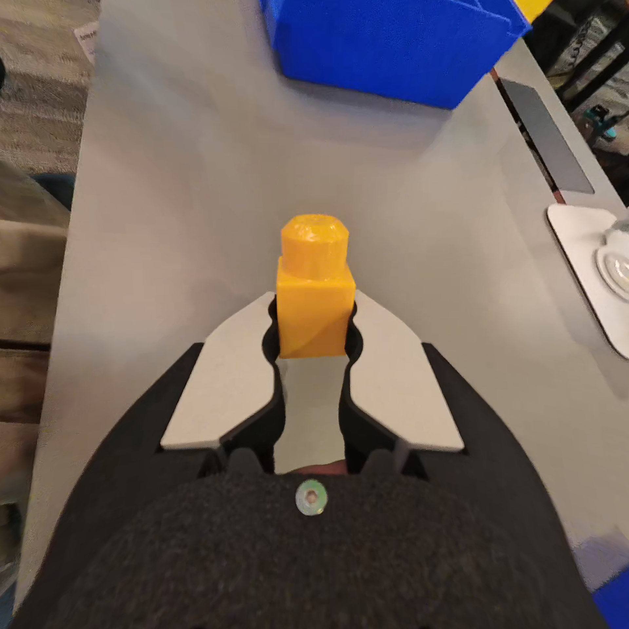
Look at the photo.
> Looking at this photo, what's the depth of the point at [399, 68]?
Looking through the camera, the point at [399, 68] is about 325 millimeters away.
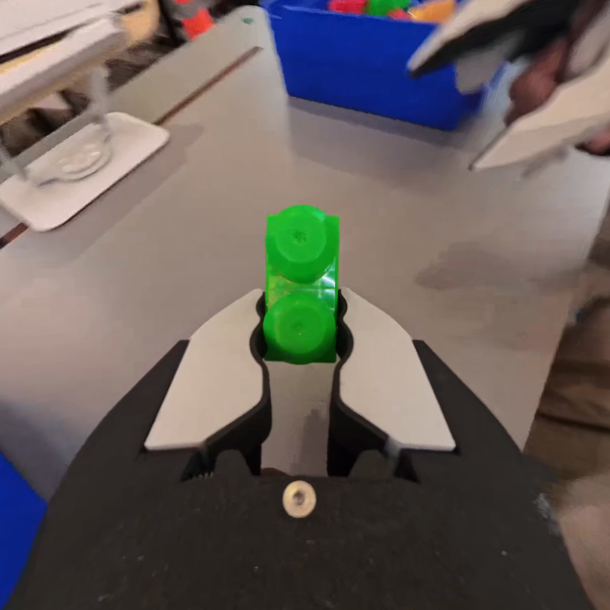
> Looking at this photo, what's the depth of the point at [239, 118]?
Looking through the camera, the point at [239, 118] is about 424 millimeters away.
